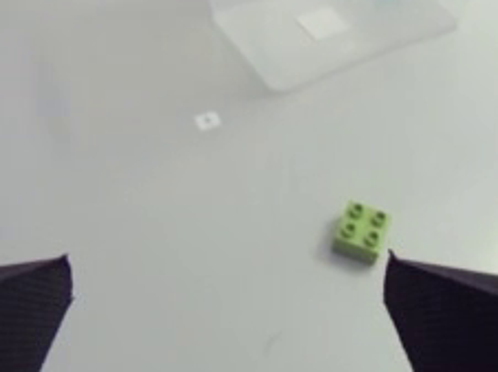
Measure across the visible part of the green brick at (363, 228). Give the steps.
Actual size: about 3.9 cm
Edges: (348, 259), (374, 208)
Size in pixels = sqrt((374 - 348)^2 + (259 - 208)^2) = 57 px
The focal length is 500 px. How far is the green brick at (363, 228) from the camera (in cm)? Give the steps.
Depth = focal length * actual size / size in pixels = 500 * 3.9 / 57 = 34.2 cm
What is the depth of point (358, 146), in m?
0.38
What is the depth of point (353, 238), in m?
0.32
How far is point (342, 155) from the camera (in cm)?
37.8
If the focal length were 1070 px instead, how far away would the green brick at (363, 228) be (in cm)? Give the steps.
Depth = focal length * actual size / size in pixels = 1070 * 3.9 / 57 = 73.2 cm
